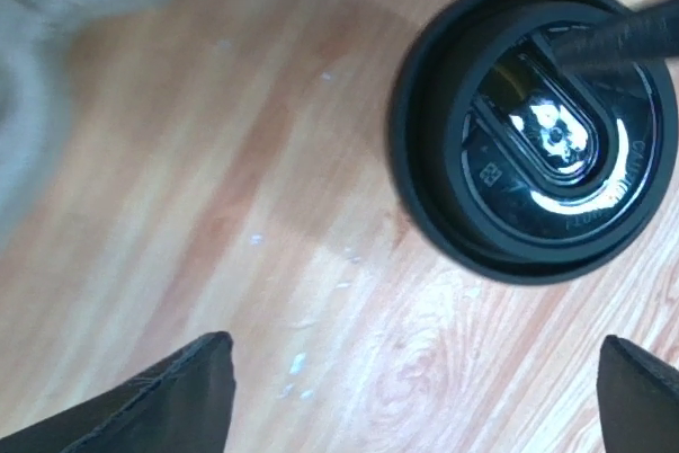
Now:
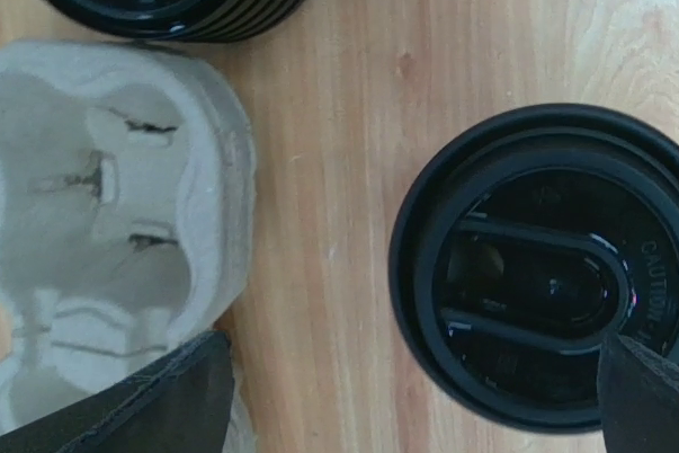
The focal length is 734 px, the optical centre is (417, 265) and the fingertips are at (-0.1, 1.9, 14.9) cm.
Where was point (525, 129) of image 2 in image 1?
out of view
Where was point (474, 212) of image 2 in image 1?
[548, 34]
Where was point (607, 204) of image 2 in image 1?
[633, 89]
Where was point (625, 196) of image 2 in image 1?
[644, 94]
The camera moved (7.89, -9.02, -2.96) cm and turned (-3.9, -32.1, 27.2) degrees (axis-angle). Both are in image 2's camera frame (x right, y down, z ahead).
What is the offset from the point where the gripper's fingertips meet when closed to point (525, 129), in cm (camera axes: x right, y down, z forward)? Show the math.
Same point in image 1: out of view, so can't triangulate
Depth ≈ 18.3 cm
Right of the camera = (x - centre x) * depth / focal length = (525 - 417) * 18.3 / 734 = 2.7 cm
Down from the camera = (y - centre y) * depth / focal length = (129 - 265) * 18.3 / 734 = -3.4 cm
Offset = (right, down, depth) - fingertips = (2.7, -3.4, 18.3) - (-0.1, 1.9, 14.9) = (2.8, -5.3, 3.4) cm
Between the fingers? no
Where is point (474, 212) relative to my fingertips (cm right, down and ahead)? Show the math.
Same point in image 1: (548, 34)
Lens distortion: small
Without the rotation = (548, 34) rotated by (3.9, 32.1, -27.2) degrees = (878, -250)
Shift in y = -250 - 212 = -462 px
Pixels from centre = -250 - 265 = -515 px
Depth = (focal length * move down - pixels from centre * move ahead) / shift = (734 * (-9.02) - (-515) * (-2.96)) / (-462) = (-6620.68 - 1524.4) / (-462) = -8145.08 / (-462) = 17.6 cm
Right of the camera = (x - centre x) * depth / focal length = (474 - 417) * 17.6 / 734 = 1.4 cm
Down from the camera = (y - centre y) * depth / focal length = (212 - 265) * 17.6 / 734 = -1.3 cm
Offset = (right, down, depth) - fingertips = (1.4, -1.3, 17.6) - (-0.1, 1.9, 14.9) = (1.5, -3.2, 2.7) cm
Between the fingers? no
